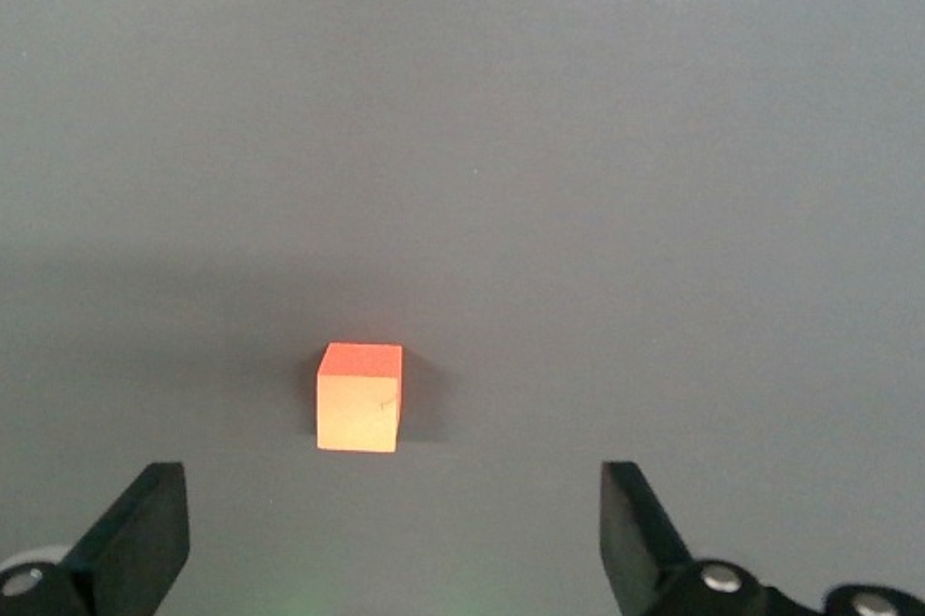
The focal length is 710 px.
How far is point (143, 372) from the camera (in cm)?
58.8
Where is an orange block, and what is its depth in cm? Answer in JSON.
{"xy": [358, 379], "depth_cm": 52.5}
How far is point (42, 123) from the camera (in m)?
0.541
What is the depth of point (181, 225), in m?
0.557
